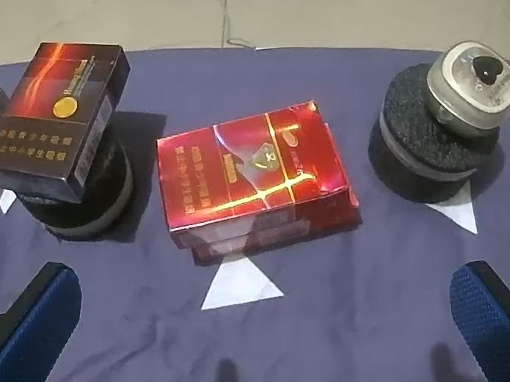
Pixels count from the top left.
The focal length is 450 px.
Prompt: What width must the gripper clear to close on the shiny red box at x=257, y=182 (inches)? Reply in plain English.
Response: For the shiny red box at x=257, y=182, the width is 3.7 inches.

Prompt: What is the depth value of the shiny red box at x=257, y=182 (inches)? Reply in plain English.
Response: The shiny red box at x=257, y=182 appears at a camera distance of 9.0 inches.

